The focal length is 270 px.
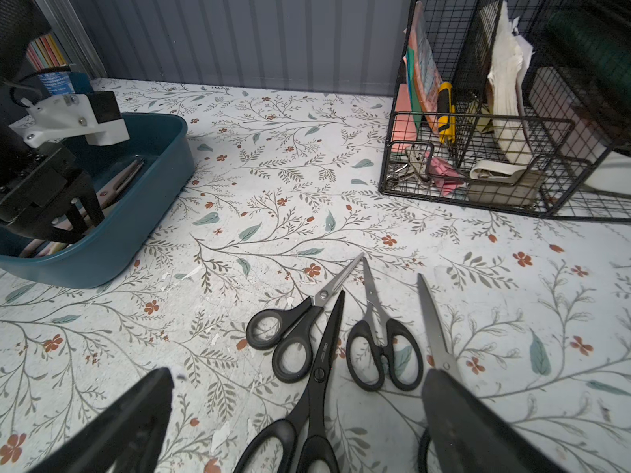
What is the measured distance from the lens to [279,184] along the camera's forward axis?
0.362 meters

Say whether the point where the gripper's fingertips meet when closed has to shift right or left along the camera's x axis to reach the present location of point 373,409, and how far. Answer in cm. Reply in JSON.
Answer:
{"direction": "right", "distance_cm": 4.7}

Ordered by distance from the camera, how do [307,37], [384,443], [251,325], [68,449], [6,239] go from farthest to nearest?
[307,37], [6,239], [251,325], [384,443], [68,449]

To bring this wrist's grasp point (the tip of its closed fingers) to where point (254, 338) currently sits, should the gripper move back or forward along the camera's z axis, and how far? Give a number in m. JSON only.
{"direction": "forward", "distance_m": 0.130}

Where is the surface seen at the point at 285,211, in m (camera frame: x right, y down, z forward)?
(-0.039, -0.030, 0.330)

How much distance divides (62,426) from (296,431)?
180 millimetres

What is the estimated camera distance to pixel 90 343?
23.2cm

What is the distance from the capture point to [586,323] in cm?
23.8

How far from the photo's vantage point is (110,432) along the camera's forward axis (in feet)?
0.192

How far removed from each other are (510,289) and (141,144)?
502mm

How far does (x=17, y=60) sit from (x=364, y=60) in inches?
19.71

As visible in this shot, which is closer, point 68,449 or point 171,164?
point 68,449

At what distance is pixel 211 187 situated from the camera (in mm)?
364

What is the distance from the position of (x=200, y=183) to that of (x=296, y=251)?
0.185 meters

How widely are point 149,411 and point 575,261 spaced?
0.364m

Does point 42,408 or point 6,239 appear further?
point 6,239

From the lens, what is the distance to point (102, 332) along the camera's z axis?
23.8cm

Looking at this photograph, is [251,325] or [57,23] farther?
[57,23]

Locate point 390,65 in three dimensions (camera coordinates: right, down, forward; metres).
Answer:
(0.141, -0.305, 0.509)

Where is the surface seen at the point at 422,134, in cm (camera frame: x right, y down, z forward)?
(16.4, -14.8, 41.9)

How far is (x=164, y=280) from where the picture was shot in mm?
271

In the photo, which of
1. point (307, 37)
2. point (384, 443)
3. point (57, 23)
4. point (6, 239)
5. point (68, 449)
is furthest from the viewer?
point (57, 23)

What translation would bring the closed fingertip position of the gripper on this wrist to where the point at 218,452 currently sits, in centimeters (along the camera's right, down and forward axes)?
(-6.4, 9.3, 8.9)

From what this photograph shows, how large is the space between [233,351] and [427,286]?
7.35 inches

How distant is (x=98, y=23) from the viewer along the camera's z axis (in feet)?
1.953

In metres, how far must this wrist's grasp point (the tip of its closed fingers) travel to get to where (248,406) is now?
0.137

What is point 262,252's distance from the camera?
29.2 cm
